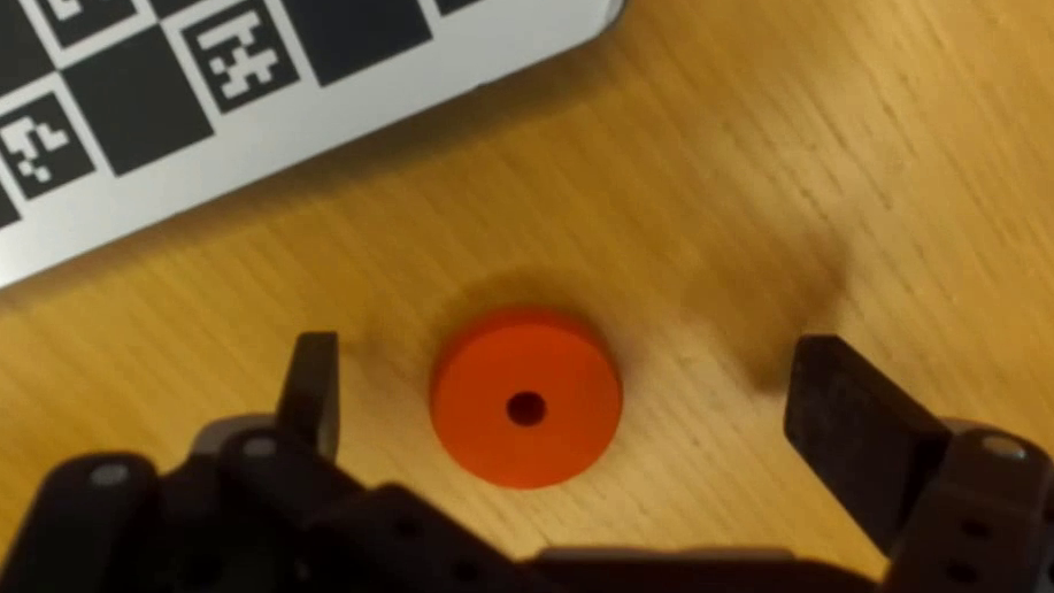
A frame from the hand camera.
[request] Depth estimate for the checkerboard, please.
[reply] about 5.5 in
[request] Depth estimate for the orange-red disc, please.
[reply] about 6.3 in
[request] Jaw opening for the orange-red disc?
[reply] about 1.4 in
